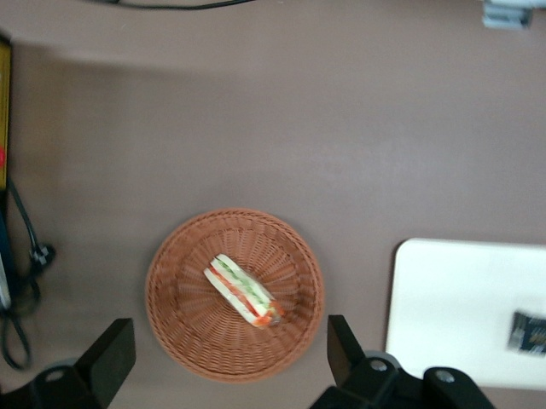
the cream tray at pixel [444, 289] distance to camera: 60.9 centimetres.
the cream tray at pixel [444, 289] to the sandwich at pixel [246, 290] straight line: 37.4 centimetres.
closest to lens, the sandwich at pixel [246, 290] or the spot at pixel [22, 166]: The sandwich at pixel [246, 290].
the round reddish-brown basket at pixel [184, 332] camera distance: 57.4 centimetres.
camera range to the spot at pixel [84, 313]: 59.0 centimetres.
